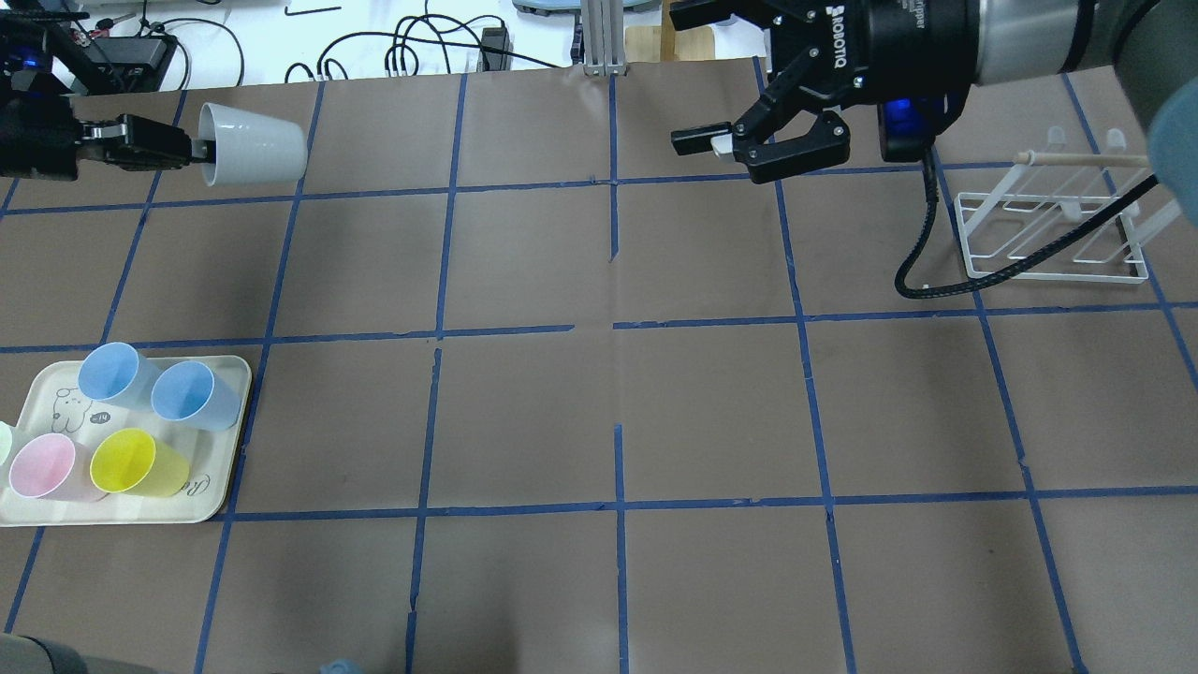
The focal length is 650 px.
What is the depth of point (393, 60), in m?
1.154
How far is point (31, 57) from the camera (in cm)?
56.3
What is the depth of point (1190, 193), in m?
0.269
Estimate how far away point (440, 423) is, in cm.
83.9
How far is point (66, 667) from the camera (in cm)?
32.5
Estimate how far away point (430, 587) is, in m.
0.762
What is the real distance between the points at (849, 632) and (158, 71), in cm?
147.0
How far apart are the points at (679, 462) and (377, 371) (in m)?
0.417
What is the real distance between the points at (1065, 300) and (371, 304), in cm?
93.7
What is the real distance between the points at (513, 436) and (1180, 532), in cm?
78.1
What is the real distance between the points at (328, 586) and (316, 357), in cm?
30.0
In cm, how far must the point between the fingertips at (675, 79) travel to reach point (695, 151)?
5.8
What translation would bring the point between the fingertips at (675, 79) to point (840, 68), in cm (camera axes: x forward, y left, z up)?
-4.9, -9.0, -1.3
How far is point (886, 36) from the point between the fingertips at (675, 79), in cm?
12.9
